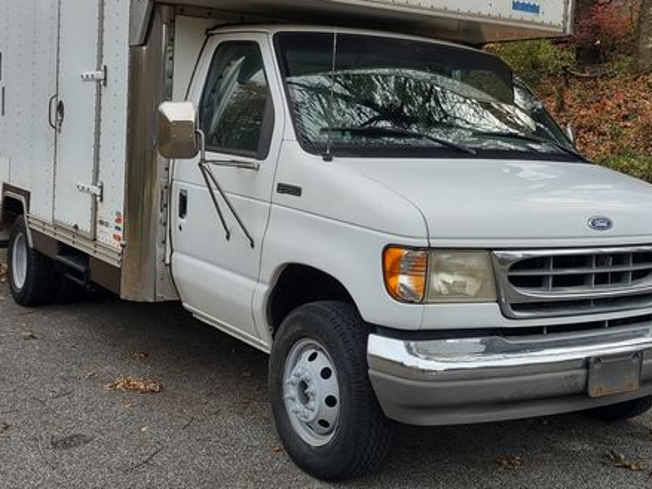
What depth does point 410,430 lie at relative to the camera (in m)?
4.75

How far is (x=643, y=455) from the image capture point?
4.51 m

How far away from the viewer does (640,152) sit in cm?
1343

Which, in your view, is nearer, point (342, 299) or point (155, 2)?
point (342, 299)

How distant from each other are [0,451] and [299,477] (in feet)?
4.88

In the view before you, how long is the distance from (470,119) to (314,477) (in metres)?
2.00

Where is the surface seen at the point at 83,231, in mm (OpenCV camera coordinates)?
(-1571, -90, 5688)

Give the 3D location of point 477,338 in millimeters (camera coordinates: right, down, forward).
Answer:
(621, 381, 3620)

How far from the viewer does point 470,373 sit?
3.47 meters

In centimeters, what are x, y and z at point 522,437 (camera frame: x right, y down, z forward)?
(103, 101, 469)

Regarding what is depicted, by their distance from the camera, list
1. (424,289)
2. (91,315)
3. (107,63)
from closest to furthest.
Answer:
1. (424,289)
2. (107,63)
3. (91,315)

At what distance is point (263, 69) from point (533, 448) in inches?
94.0

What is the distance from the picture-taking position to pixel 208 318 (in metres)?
4.85

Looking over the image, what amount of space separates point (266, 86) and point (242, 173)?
0.46m

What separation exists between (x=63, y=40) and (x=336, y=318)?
3.36 m

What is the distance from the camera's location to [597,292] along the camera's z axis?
383cm

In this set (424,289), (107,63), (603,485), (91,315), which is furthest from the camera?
(91,315)

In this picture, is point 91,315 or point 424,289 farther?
point 91,315

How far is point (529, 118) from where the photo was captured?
496cm

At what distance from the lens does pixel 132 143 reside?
16.3ft

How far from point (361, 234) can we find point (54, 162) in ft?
11.1

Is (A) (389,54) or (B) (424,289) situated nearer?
(B) (424,289)

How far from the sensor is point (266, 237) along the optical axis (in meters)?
4.26
